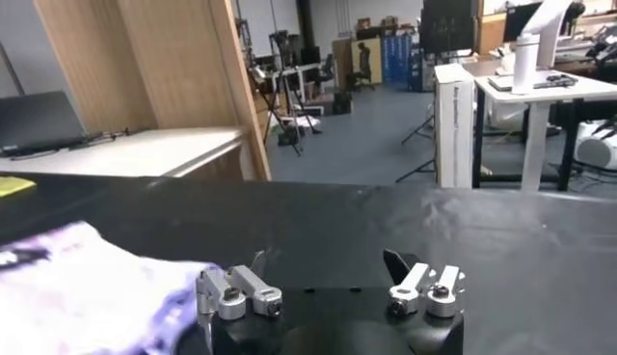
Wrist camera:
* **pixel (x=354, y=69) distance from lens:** 679.9 cm
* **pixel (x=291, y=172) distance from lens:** 310.3 cm
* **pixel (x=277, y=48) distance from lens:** 401.8 cm
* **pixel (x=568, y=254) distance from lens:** 37.5 cm
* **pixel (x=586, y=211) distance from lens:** 44.4 cm
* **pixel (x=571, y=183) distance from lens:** 205.6 cm
